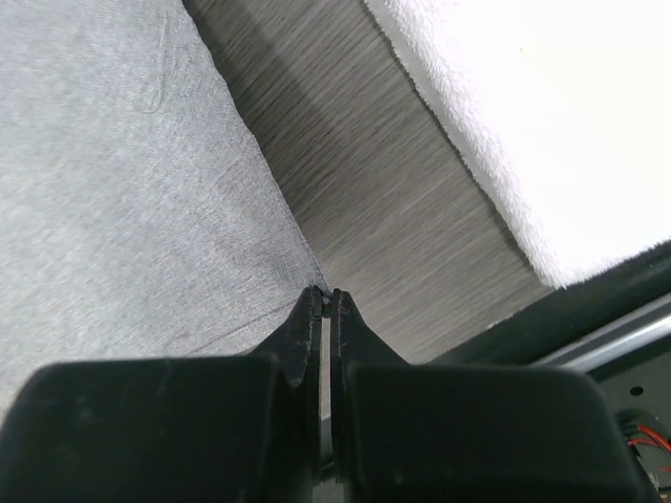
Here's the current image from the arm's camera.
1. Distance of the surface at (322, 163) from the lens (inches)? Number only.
8.3
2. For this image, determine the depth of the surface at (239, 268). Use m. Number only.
0.231
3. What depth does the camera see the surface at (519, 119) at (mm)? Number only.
160
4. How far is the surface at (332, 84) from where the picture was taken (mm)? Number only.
195
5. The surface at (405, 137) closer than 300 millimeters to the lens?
yes
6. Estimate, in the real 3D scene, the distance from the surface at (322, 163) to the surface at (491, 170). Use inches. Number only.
3.2
